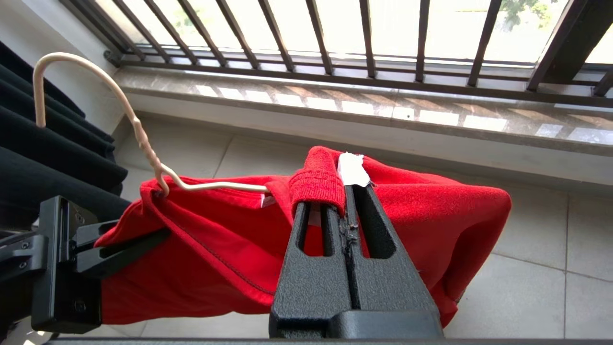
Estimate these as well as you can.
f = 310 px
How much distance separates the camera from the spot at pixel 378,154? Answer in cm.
112.6 centimeters.
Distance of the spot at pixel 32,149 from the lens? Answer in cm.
57.0 centimeters.
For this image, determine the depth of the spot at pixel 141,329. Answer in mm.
1145 millimeters.
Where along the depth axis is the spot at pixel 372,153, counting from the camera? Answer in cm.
112.9 centimeters.
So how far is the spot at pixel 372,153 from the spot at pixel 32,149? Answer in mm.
940 millimeters.
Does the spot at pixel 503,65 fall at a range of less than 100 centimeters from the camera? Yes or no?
Yes.
